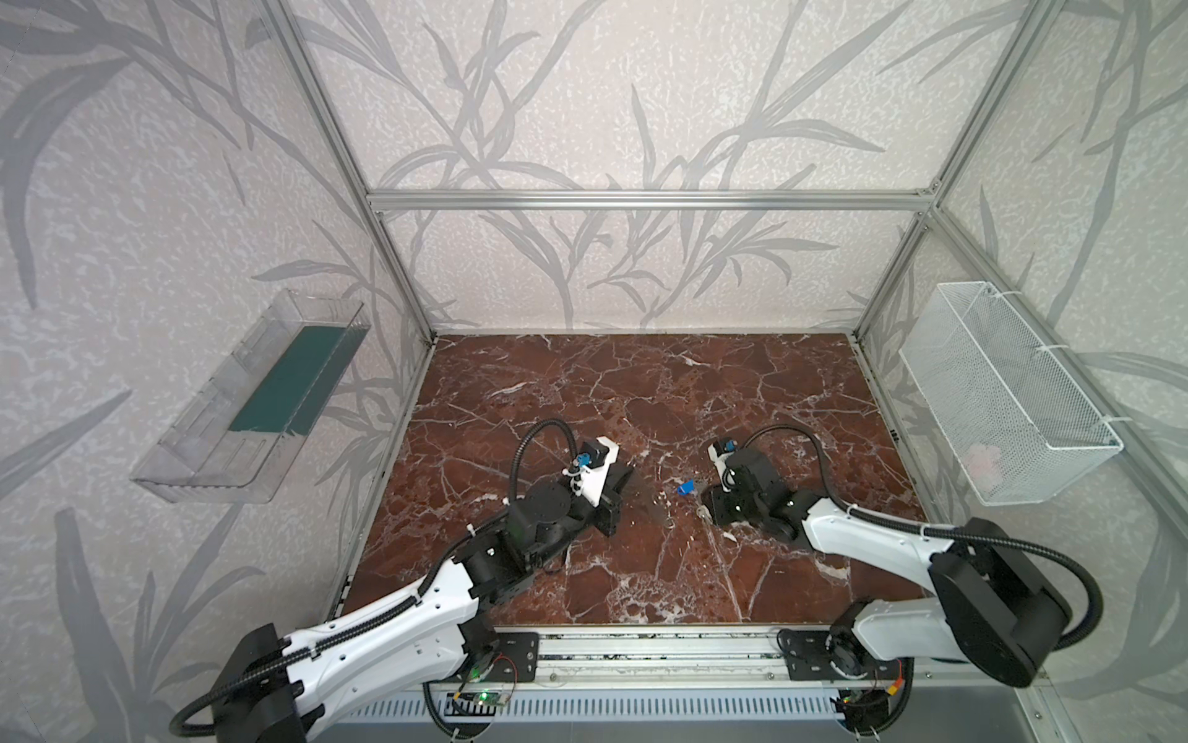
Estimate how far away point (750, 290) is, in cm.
119.1
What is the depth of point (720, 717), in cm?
71.0
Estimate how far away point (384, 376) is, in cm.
108.4
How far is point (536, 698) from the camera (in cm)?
72.1
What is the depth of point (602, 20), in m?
0.74
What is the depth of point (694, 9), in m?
0.74
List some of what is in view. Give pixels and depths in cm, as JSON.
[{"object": "green felt pad", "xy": [306, 374], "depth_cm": 65.8}, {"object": "white wire mesh basket", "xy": [1029, 441], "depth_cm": 62.0}, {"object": "aluminium base rail", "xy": [732, 656], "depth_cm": 77.0}, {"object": "small circuit board", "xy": [482, 698], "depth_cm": 72.0}, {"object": "pink object in basket", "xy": [982, 458], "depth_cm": 75.6}]
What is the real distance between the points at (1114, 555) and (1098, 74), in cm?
68.8
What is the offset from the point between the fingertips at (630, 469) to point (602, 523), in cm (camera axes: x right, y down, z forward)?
-4.1, 6.2, -7.6
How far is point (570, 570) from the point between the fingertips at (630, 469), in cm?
26.4
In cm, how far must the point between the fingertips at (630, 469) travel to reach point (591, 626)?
30.0
